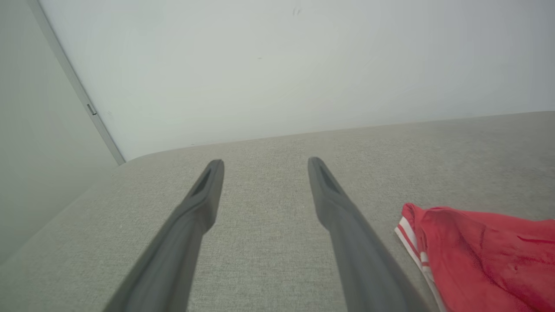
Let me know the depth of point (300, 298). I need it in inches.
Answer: 7.2 inches
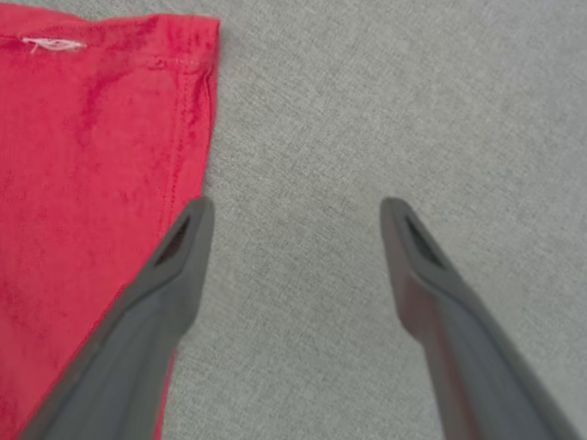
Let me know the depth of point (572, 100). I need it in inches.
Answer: 9.8 inches
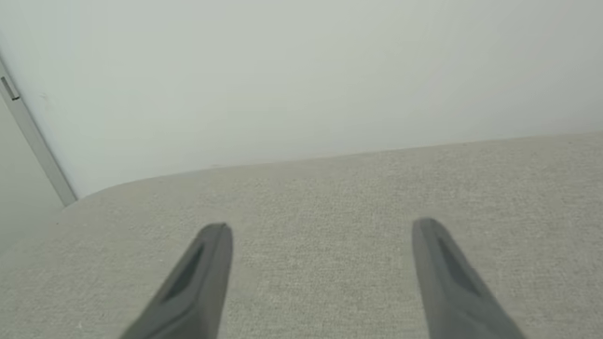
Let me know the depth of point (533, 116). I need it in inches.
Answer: 23.0 inches
